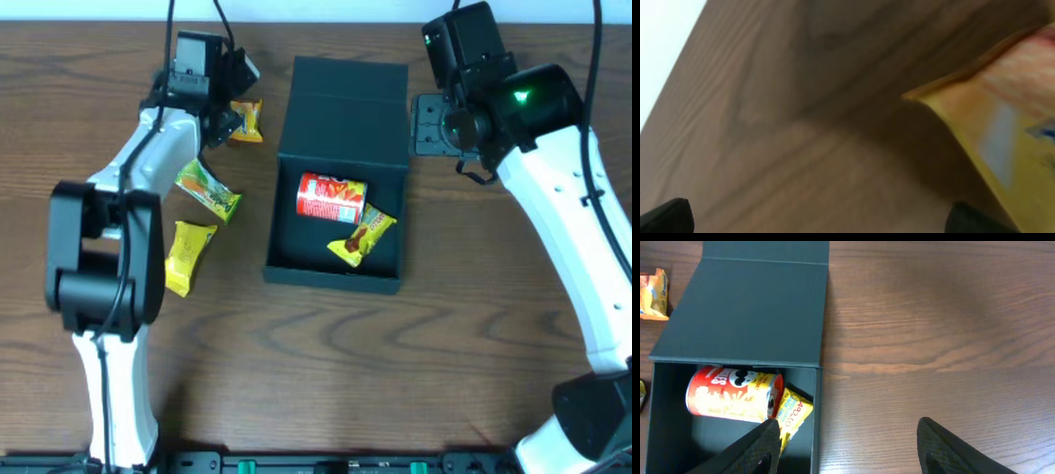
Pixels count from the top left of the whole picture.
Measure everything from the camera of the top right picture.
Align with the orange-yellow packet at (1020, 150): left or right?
right
